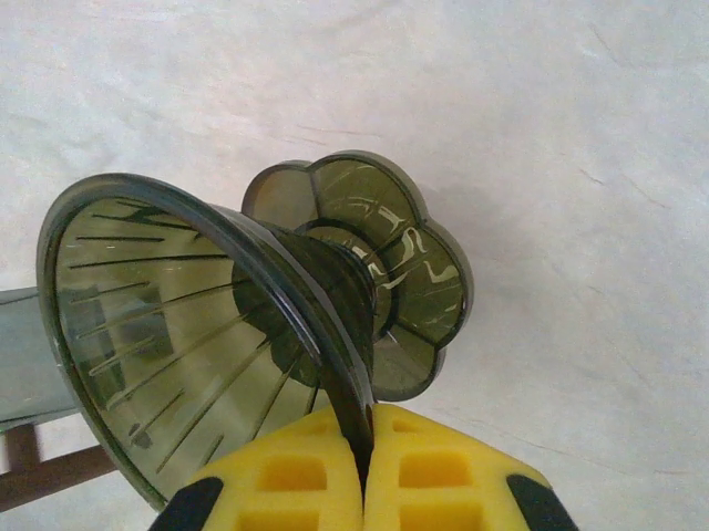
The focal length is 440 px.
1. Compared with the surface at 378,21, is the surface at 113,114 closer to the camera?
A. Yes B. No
B. No
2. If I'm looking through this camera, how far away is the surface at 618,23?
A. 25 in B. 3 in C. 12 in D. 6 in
D. 6 in
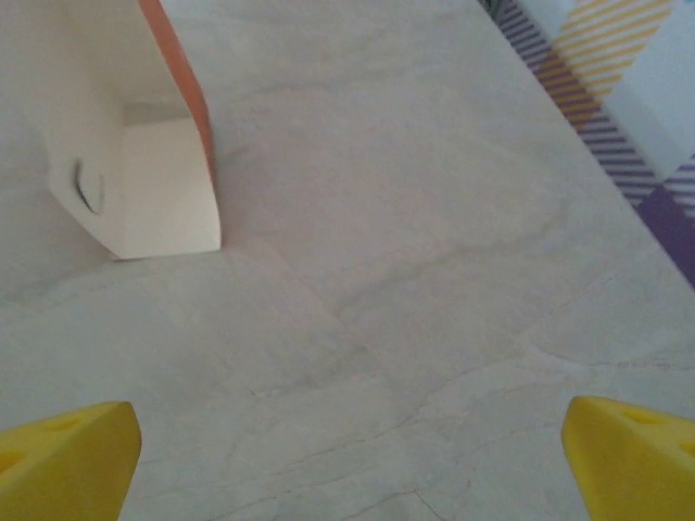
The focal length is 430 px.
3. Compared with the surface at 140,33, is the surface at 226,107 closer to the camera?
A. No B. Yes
A. No
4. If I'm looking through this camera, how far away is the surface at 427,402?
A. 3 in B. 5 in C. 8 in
C. 8 in
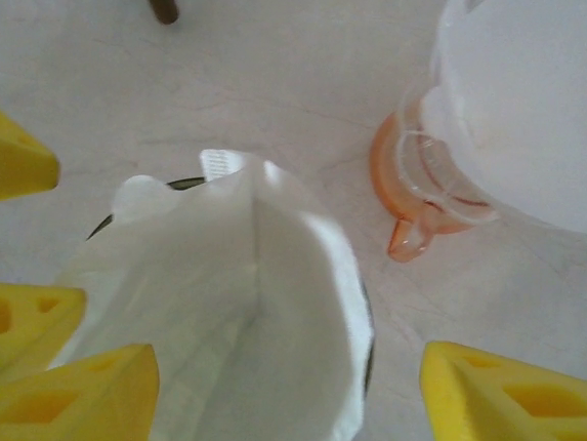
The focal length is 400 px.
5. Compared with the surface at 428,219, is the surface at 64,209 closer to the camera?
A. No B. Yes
A. No
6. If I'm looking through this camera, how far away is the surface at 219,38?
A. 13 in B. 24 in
A. 13 in
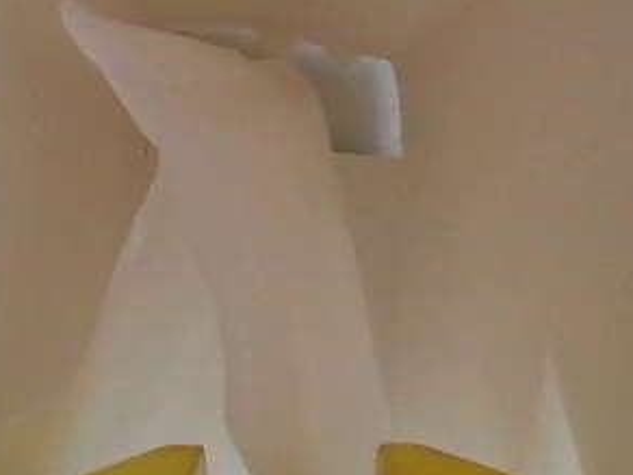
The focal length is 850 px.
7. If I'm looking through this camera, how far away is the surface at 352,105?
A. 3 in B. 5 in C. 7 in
C. 7 in
